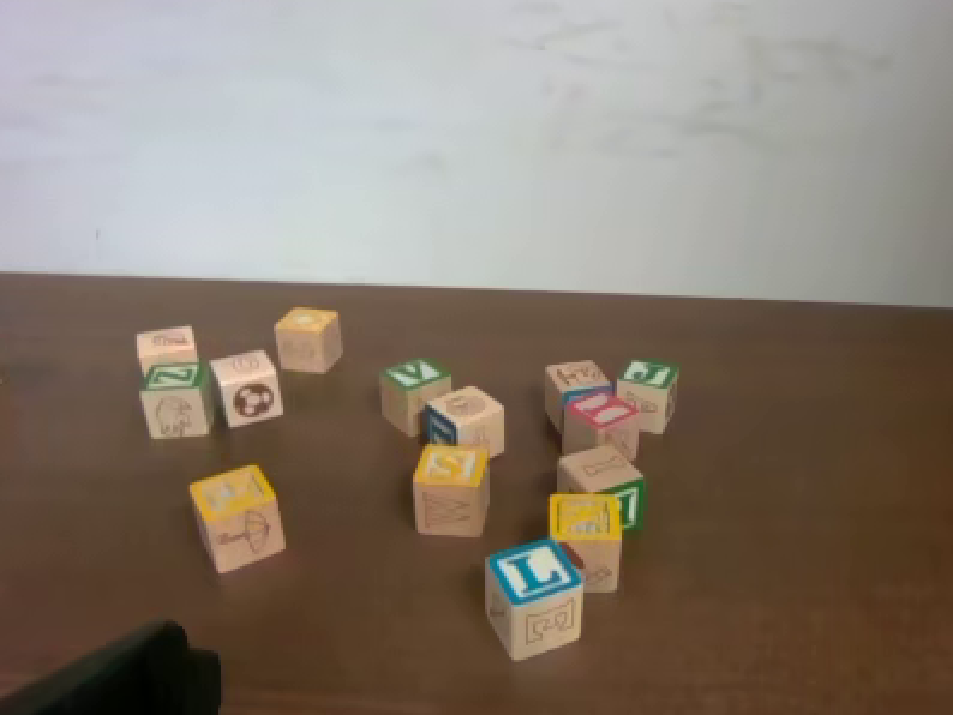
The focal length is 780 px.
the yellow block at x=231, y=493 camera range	33.9 centimetres.
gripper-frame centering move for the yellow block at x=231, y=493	Left by 15.3 centimetres; down by 11.3 centimetres.
